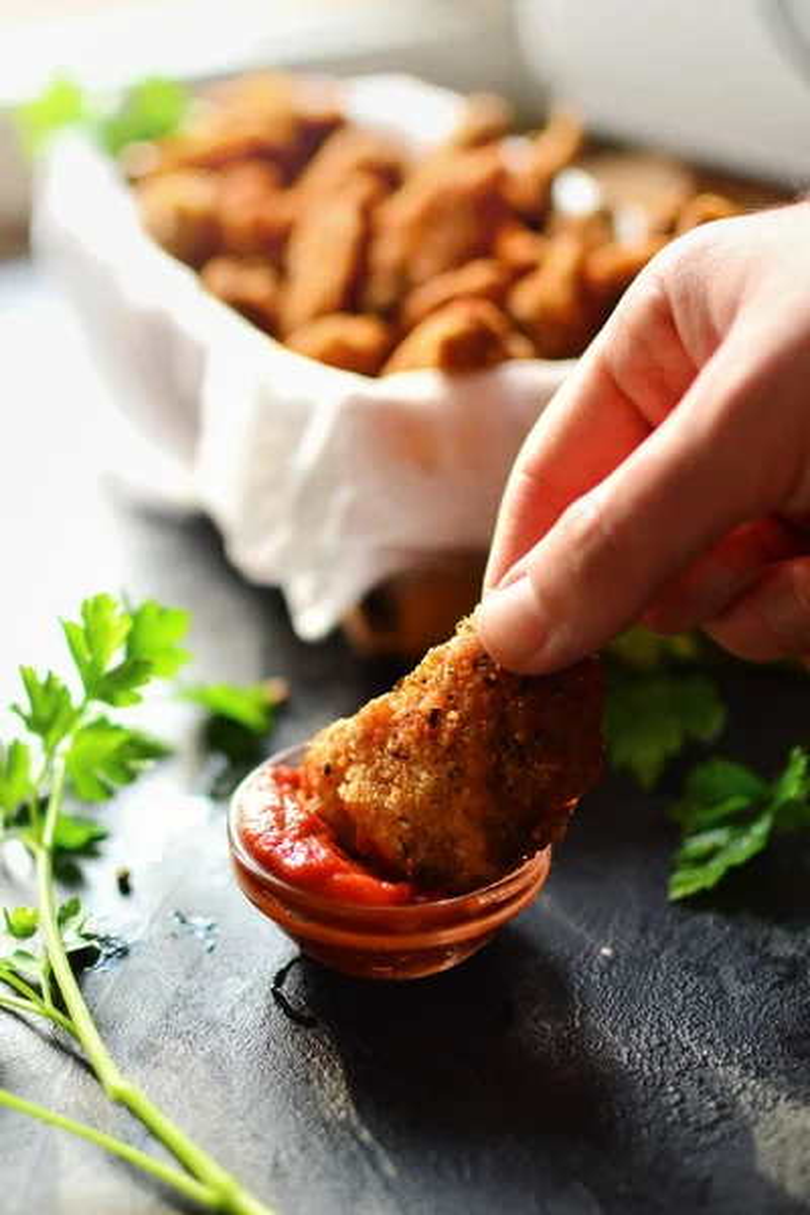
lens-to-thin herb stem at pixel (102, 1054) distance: 495 mm.
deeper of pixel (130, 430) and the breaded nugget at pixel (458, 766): Pixel (130, 430).
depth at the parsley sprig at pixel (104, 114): 837 mm.
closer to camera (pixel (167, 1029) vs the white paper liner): Pixel (167, 1029).
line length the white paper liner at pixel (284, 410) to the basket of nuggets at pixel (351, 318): 46 mm.
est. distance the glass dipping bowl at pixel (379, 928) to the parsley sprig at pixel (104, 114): 413 mm.
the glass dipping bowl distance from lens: 509 mm.
